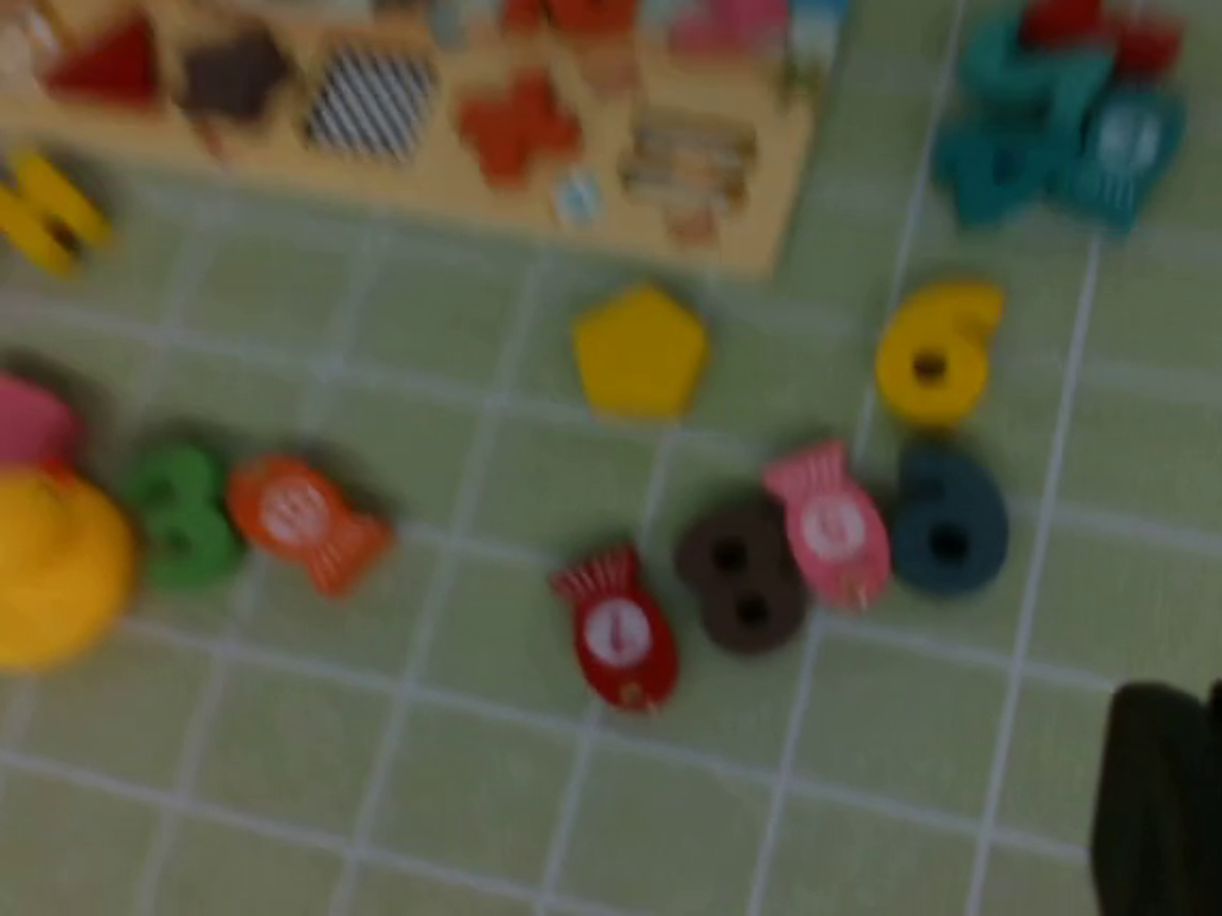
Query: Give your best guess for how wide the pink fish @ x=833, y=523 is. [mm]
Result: I'd say 25 mm.
